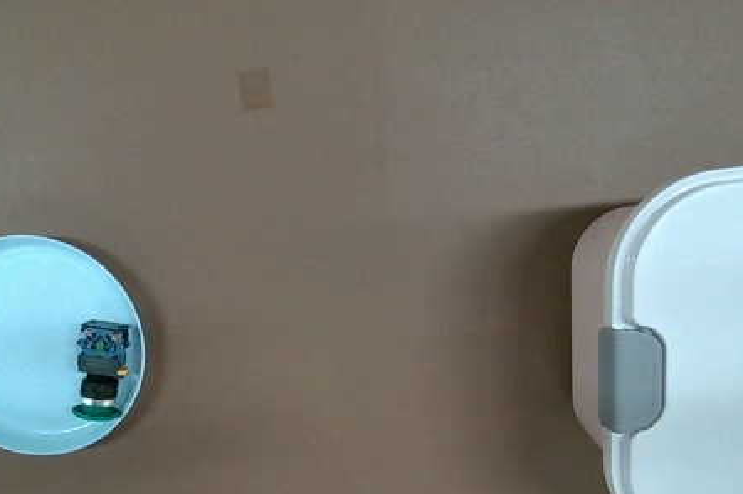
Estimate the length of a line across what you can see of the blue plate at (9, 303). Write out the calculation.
Real span ~ 18.4 cm
Edge pixels: (32, 236), (32, 454)
Span in pixels = 454 - 236 = 218 px
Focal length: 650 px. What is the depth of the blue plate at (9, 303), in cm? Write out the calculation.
Depth = focal length * real span / span in pixels = 650 * 18.4 / 218 = 54.9 cm
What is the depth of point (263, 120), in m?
0.508
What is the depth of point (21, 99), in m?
0.507
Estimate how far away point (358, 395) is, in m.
0.553
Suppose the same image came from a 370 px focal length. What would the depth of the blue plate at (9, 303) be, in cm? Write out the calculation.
Depth = focal length * real span / span in pixels = 370 * 18.4 / 218 = 31.2 cm
